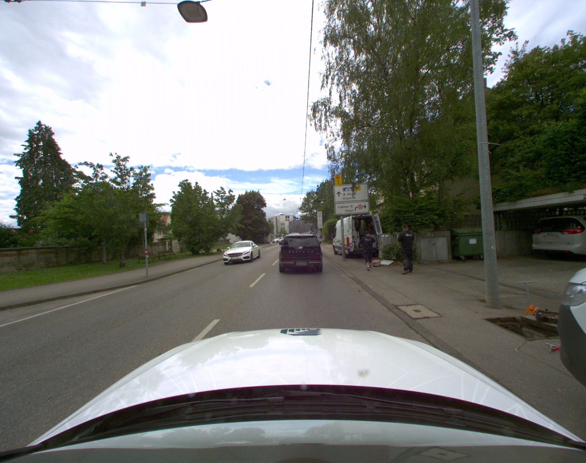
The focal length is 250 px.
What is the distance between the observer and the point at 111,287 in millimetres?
9335

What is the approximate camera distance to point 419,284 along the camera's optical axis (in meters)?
6.88

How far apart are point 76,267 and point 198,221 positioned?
1032 centimetres

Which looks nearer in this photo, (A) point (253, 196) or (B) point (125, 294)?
(B) point (125, 294)

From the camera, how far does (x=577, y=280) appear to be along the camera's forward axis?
178cm

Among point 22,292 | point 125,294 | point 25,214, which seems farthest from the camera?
point 25,214

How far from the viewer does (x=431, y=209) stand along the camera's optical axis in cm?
1122

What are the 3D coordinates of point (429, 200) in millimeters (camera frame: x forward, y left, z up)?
(11187, -6242, 1411)

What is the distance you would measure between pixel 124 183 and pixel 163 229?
30.5 feet

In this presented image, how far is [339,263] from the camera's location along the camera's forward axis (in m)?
13.2

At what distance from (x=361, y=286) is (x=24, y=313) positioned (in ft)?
29.4

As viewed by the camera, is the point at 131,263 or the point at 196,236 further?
the point at 196,236

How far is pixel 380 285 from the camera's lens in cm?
715

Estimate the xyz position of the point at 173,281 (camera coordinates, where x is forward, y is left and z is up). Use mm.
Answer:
(10251, 4895, -2024)

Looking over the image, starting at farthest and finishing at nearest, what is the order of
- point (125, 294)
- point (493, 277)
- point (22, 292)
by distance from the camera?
1. point (22, 292)
2. point (125, 294)
3. point (493, 277)

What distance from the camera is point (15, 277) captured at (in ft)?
39.1

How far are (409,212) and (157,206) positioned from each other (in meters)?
21.3

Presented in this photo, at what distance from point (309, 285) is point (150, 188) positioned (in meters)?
11.5

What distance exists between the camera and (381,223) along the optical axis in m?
13.9

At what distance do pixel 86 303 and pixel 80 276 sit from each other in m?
6.18

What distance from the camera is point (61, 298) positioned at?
794 centimetres

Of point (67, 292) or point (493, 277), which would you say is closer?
point (493, 277)

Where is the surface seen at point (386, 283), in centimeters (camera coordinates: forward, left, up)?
(737, -282, -155)
